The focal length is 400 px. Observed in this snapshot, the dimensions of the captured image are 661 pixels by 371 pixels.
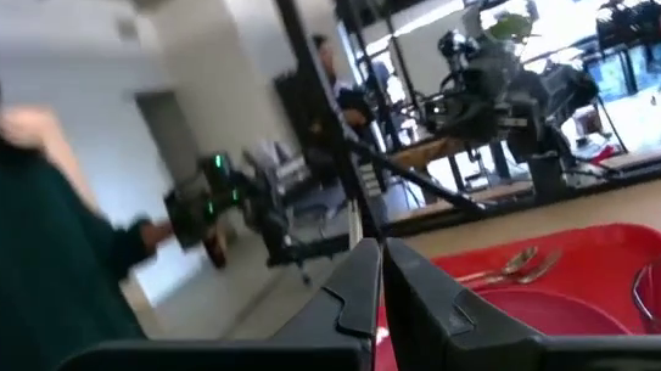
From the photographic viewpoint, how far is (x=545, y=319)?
1.239 ft

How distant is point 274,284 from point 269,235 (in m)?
2.971

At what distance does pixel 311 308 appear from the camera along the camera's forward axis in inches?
2.67

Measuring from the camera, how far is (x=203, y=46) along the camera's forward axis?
419.2 cm

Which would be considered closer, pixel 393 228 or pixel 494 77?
pixel 494 77

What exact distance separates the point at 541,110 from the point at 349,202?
0.415 meters

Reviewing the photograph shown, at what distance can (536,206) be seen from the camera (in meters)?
0.734

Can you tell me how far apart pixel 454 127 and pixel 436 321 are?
54.7 cm

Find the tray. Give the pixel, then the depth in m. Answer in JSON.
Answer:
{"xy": [614, 265], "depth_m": 0.460}

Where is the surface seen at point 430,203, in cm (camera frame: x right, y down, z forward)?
(23.9, 4.4, 94.1)

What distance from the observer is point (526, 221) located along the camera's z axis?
2.253 feet

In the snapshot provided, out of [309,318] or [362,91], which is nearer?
[309,318]

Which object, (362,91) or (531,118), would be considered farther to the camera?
(362,91)

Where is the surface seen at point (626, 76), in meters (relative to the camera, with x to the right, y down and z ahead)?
(3.386, -1.254, 4.381)

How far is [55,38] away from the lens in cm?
343.7

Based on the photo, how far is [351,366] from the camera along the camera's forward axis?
34mm

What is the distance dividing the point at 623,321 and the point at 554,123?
39.0 centimetres

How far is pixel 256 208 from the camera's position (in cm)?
95.2
